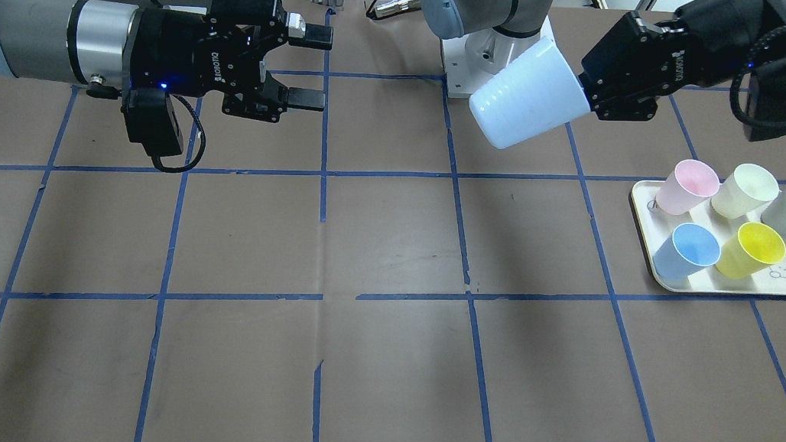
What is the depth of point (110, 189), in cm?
93.6
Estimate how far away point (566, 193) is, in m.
0.975
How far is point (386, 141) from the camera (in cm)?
100.9
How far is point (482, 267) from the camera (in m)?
0.891
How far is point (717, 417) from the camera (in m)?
0.787
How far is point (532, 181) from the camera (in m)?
0.984
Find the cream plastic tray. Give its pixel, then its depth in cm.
(701, 248), 86.8 cm
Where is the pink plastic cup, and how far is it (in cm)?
(690, 183), 94.2 cm
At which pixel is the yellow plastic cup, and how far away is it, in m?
(754, 247), 0.884 m
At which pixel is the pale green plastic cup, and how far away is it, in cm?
(749, 186), 93.9 cm
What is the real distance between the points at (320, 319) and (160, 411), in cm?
26.1
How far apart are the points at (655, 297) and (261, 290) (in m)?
0.644
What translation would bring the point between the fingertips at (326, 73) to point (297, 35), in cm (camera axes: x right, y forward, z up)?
-2.2, -5.5, 1.7
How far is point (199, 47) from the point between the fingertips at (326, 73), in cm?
11.7
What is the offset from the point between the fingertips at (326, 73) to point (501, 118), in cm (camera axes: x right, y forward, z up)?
15.4, -4.9, -5.3
